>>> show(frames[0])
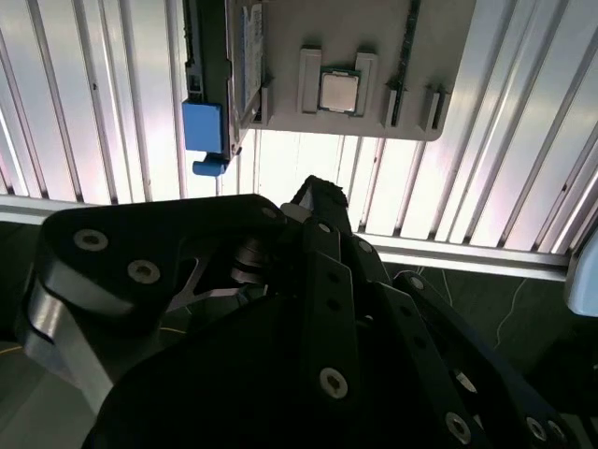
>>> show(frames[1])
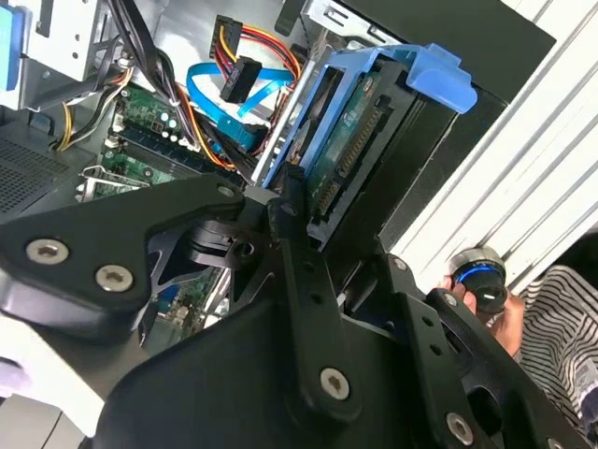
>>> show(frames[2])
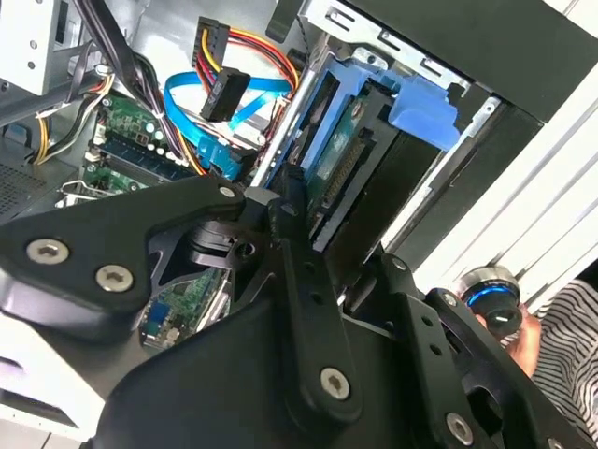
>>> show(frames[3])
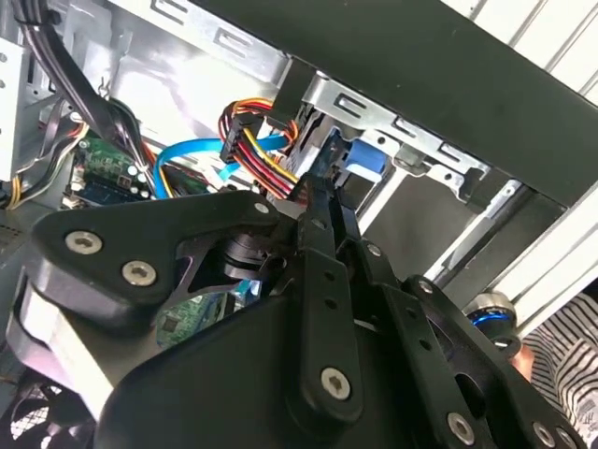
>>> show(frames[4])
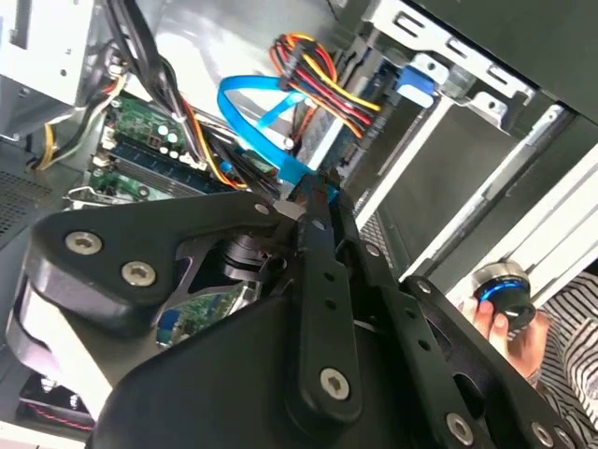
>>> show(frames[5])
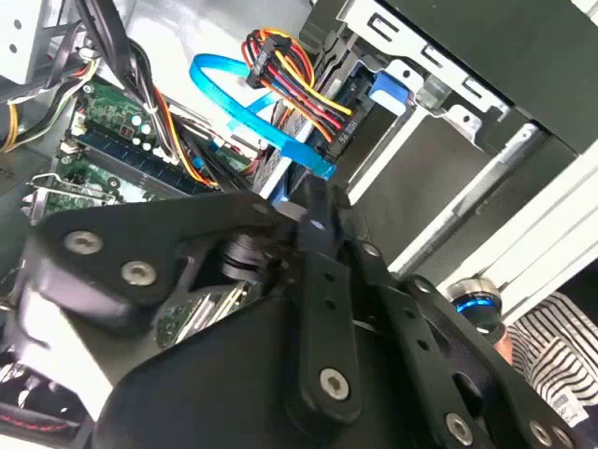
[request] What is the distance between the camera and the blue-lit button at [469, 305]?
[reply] about 0.41 m
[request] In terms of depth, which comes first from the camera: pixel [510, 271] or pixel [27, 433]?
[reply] pixel [27, 433]
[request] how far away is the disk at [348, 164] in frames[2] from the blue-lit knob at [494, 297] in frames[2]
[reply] about 0.36 m
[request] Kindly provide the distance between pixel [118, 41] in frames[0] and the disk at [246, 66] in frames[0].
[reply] about 0.17 m
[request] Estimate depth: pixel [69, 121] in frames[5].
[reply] about 0.30 m
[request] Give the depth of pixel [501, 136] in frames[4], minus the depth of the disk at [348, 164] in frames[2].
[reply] 0.09 m
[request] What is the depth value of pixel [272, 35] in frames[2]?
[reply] about 0.16 m
